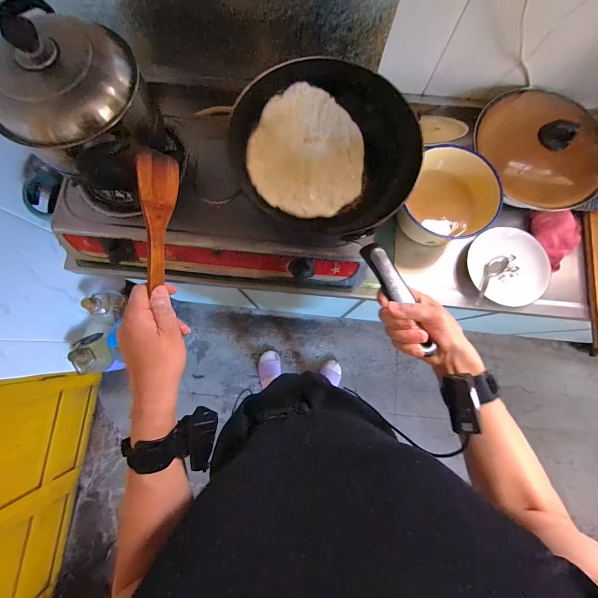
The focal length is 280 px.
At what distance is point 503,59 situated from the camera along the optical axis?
637mm

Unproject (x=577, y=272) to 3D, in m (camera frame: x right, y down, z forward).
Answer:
(0.734, -0.071, 0.748)

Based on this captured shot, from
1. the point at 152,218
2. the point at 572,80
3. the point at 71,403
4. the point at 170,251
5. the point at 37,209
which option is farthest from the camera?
the point at 71,403

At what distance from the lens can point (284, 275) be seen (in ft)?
2.15

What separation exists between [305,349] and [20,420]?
1159 millimetres

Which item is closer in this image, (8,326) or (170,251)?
(170,251)

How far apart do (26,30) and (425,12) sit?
0.70 m

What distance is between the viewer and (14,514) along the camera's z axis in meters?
1.05

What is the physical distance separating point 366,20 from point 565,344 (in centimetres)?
176.0

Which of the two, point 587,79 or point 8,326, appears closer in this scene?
point 587,79

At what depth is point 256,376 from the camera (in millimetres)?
1458

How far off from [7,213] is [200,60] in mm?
794

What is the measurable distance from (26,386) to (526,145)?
1.79 metres

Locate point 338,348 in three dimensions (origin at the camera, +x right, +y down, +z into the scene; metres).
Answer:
(0.209, 0.265, 1.506)

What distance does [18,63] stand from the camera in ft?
1.32

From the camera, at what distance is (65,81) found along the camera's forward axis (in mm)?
430

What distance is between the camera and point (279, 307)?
1477mm

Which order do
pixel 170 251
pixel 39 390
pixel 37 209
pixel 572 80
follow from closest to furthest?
pixel 170 251
pixel 572 80
pixel 37 209
pixel 39 390

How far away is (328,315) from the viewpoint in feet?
4.77

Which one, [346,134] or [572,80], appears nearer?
[346,134]

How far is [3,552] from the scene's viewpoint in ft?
3.37

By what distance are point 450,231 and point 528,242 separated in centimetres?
20.2

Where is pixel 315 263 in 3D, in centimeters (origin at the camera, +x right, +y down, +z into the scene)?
(3.7, -7.9, 63.1)
